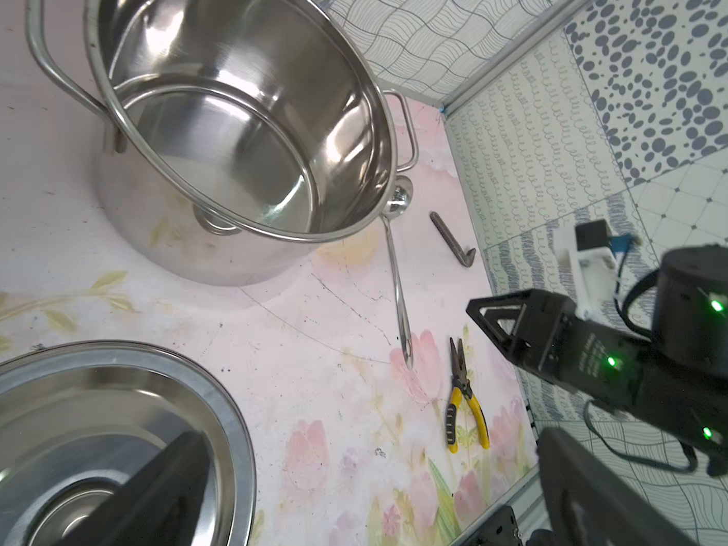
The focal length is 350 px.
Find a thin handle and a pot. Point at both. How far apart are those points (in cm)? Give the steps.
Thin handle: at (397, 282), depth ~ 54.8 cm
Pot: at (252, 171), depth ~ 45.2 cm
Offset across the image ~ 24.2 cm
Depth offset = 54.8 - 45.2 = 9.6 cm
Straight-line distance = sqrt(offset across the image**2 + depth offset**2) = sqrt(24.2**2 + 9.6**2) = 26.0 cm
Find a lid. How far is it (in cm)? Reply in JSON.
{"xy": [8, 459], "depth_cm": 24.5}
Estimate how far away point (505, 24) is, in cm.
67.4
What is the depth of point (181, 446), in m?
0.086
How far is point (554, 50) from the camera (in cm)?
68.9
